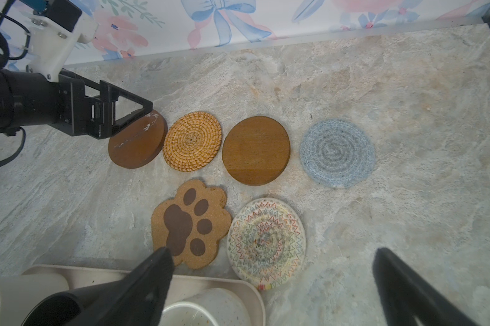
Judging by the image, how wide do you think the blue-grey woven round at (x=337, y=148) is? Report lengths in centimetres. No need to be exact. Approximately 11 cm.
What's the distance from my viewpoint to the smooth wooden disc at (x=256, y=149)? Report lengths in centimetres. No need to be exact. Approximately 33 cm.
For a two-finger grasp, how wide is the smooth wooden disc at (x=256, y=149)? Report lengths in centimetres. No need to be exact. Approximately 11 cm.
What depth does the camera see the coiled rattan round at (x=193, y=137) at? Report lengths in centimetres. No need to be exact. Approximately 37 cm.
